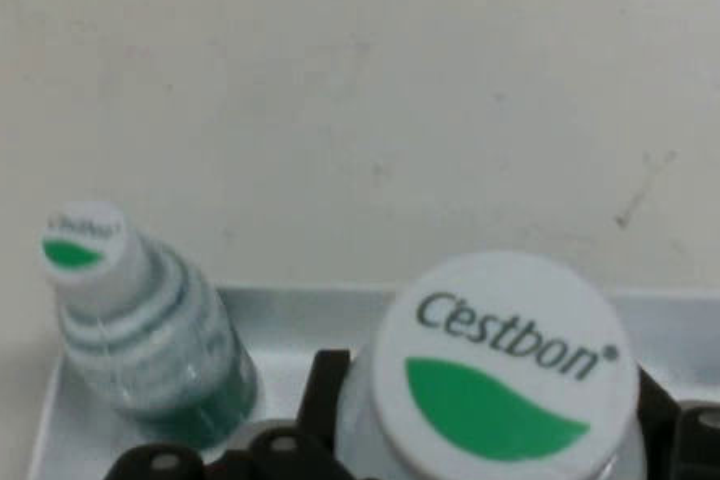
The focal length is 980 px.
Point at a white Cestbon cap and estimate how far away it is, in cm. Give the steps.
Location: (503, 381)
Endpoints: (390, 438), (620, 323)
Size in pixels = sqrt((620 - 390)^2 + (438 - 323)^2) = 257 px
Real size: about 4.0 cm
Distance = focal length * real size / size in pixels = 980 * 4.0 / 257 = 15.3 cm
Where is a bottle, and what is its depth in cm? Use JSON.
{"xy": [145, 331], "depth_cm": 33.6}
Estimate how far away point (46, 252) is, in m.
0.308
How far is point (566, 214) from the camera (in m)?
0.495
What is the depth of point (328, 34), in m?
0.564
